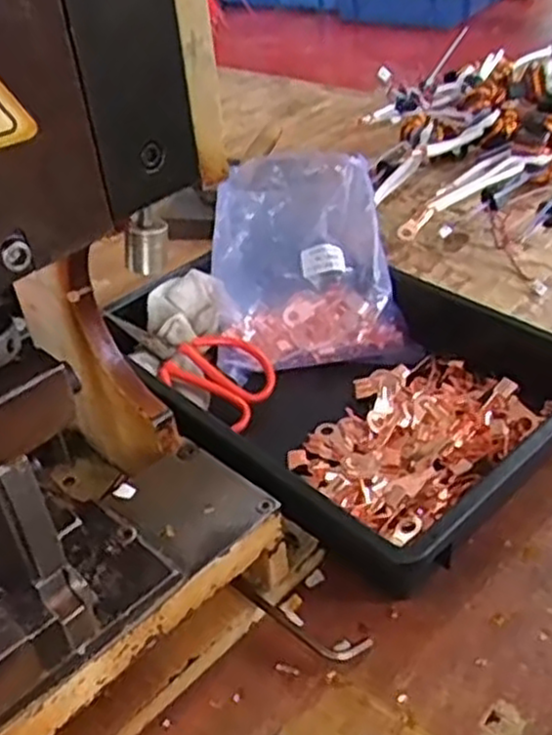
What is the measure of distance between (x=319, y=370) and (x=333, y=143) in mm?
515

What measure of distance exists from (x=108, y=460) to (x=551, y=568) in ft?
1.067

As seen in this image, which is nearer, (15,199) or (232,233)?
(15,199)

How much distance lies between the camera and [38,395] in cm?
29.5

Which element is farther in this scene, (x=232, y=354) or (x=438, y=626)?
(x=232, y=354)

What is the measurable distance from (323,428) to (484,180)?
0.371 m

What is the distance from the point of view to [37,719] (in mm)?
361

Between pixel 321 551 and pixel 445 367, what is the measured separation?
8.16 inches

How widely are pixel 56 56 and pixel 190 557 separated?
0.271 metres

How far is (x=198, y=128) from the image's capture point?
31.2cm

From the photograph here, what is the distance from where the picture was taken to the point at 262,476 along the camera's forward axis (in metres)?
0.496

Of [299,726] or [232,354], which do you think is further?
[232,354]

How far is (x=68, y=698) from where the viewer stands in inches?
14.72

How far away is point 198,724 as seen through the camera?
0.434m

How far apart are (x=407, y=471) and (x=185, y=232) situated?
417mm

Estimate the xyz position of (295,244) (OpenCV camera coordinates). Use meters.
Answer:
(0.017, -0.108, 0.668)

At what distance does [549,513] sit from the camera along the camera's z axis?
52.4 centimetres

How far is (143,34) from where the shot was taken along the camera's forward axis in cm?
27.6

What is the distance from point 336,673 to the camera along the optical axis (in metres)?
0.447

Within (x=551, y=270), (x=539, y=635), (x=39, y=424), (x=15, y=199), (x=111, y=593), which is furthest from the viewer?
(x=551, y=270)

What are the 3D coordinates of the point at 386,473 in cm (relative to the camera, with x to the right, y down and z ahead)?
(7.8, 7.6, 54.3)

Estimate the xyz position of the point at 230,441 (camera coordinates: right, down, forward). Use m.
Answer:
(-0.031, 0.051, 0.517)

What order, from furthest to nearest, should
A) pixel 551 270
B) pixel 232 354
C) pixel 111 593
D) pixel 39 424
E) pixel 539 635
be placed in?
1. pixel 551 270
2. pixel 232 354
3. pixel 539 635
4. pixel 111 593
5. pixel 39 424
